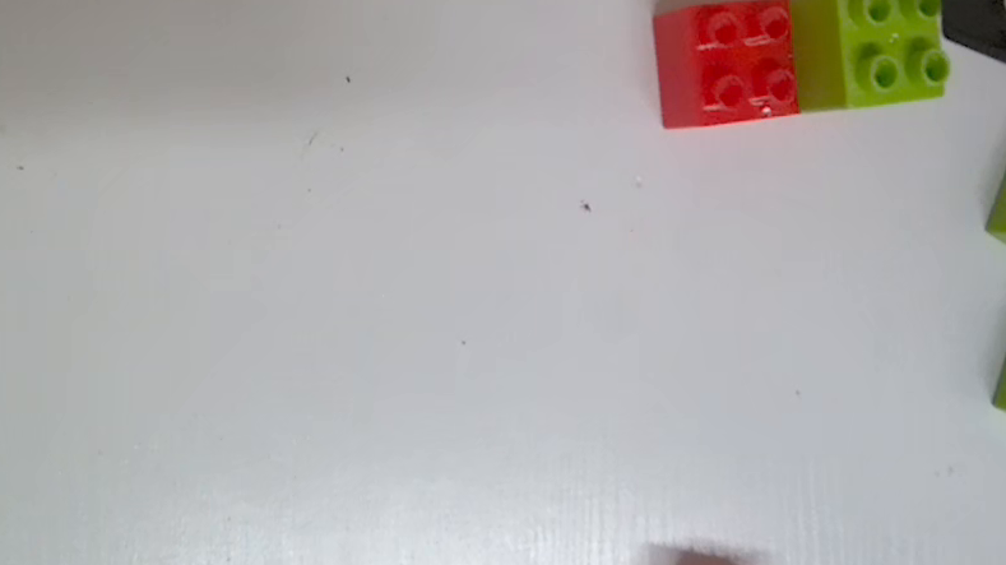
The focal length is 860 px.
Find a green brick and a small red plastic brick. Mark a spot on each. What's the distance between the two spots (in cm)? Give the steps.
Green brick: pixel (868, 27), depth: about 23.0 cm
Small red plastic brick: pixel (724, 49), depth: about 24.0 cm
Gap in the image plane: about 3.5 cm
Depth gap = 24.0 - 23.0 = 1.0 cm
Straight-line distance = sqrt(gap in the image plane^2 + depth gap^2) = sqrt(3.5^2 + 1.0^2) = 3.6 cm
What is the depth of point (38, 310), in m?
0.213
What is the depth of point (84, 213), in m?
0.215
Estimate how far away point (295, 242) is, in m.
0.228
